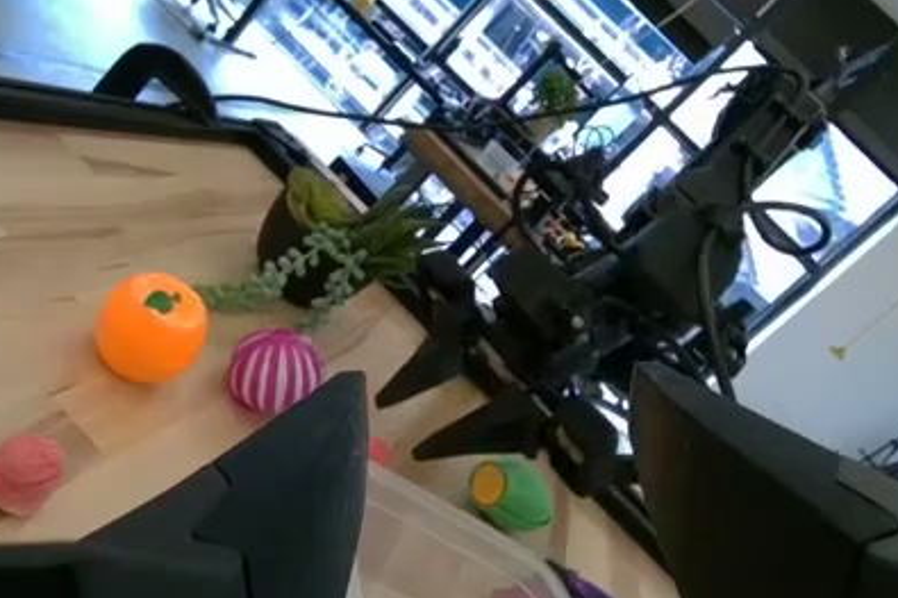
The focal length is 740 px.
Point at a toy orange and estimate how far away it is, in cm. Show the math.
Pixel: (155, 312)
Endpoints: (126, 378), (176, 279)
Apparent size = sqrt((176 - 126)**2 + (378 - 279)**2) = 111 px
Real size ~ 5.4 cm
Depth = focal length * real size / apparent size = 740 * 5.4 / 111 = 36.0 cm
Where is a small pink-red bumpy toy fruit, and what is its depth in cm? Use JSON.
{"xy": [23, 467], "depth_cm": 26.3}
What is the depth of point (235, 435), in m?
0.400
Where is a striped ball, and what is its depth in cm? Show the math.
Pixel: (276, 367)
Endpoints: (230, 370), (321, 370)
Apparent size = 321 - 230 = 91 px
Real size ~ 5.1 cm
Depth = focal length * real size / apparent size = 740 * 5.1 / 91 = 41.5 cm
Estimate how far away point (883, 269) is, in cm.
423.7
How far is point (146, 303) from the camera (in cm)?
35.0
